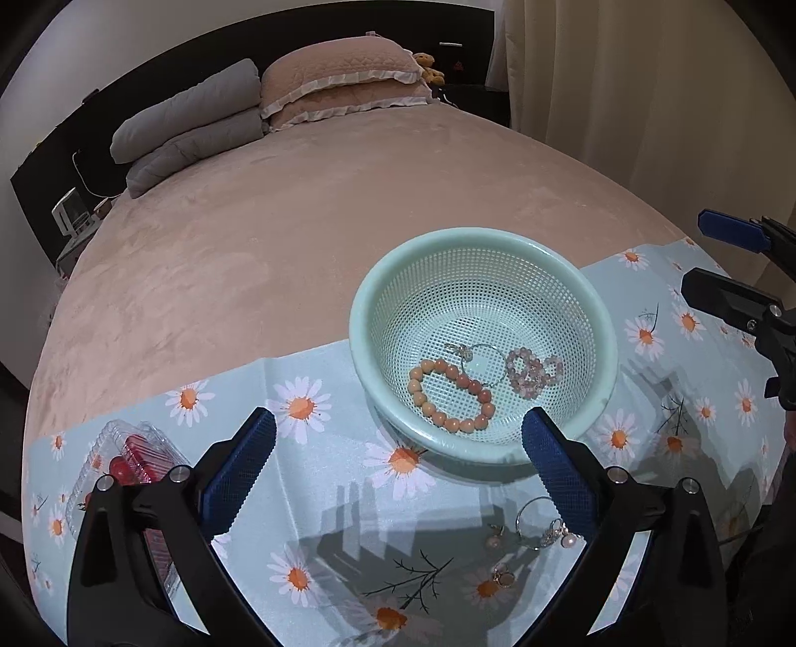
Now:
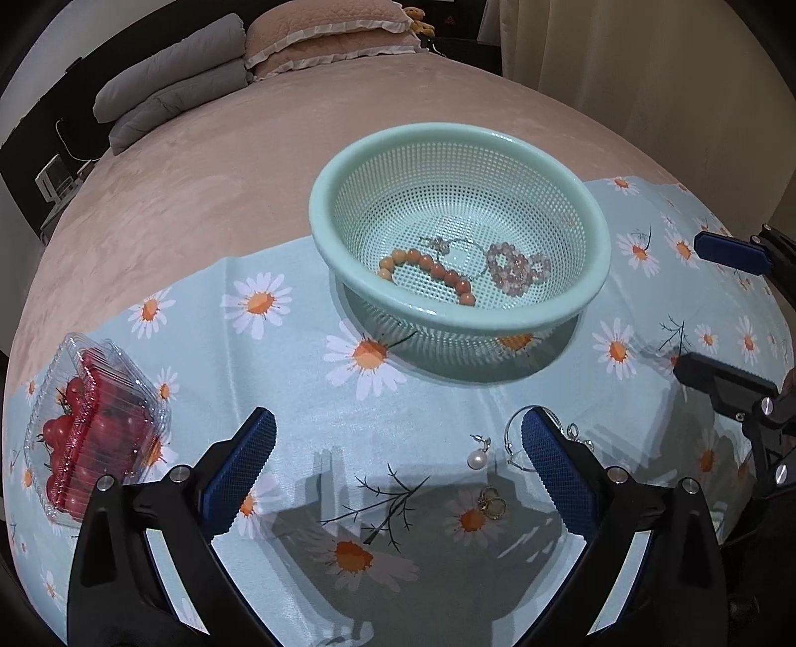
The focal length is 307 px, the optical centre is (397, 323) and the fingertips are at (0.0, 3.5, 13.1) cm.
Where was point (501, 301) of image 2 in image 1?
[517, 405]
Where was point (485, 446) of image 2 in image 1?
[499, 532]
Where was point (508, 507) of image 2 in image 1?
[516, 579]
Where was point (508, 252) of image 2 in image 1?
[525, 356]
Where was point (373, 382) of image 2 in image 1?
[408, 485]
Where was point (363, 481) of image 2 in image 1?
[399, 562]
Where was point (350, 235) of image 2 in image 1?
[382, 346]
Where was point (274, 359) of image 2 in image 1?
[319, 463]
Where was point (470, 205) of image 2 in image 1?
[491, 304]
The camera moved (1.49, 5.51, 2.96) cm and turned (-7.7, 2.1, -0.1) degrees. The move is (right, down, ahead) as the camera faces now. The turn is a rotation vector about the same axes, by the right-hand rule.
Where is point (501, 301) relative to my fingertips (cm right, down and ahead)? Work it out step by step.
Match in image 1: (517, 405)
Lens distortion: too large to triangulate
Depth by eye ~ 22.9 cm
Right of the camera ~ 8.1 cm
Down from the camera ~ -1.7 cm
From the fingertips = (right, down, depth) - fingertips = (8.1, -1.7, 22.9) - (0.0, 3.5, 13.1) = (8.1, -5.2, 9.8) cm
Would closing now pinch that exact spot? no
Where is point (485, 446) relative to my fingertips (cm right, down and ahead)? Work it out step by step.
Match in image 1: (499, 532)
Lens distortion: too large to triangulate
Depth by eye ~ 17.5 cm
Right of the camera ~ 5.5 cm
Down from the camera ~ 7.7 cm
From the fingertips = (right, down, depth) - fingertips = (5.5, 7.7, 17.5) - (0.0, 3.5, 13.1) = (5.5, 4.2, 4.4) cm
Would closing now pinch that exact spot? no
